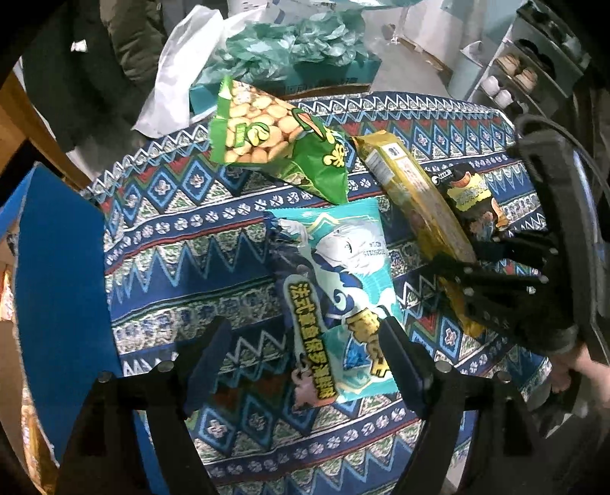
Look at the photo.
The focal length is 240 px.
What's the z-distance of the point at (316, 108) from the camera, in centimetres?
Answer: approx. 20.8 centimetres
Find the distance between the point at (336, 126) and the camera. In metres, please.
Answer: approx. 0.215 metres
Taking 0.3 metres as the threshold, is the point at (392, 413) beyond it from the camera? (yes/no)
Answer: no
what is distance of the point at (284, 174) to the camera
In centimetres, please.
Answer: approx. 18.9 centimetres
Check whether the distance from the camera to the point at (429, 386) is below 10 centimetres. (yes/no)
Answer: yes
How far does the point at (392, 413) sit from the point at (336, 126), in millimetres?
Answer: approx. 273 millimetres
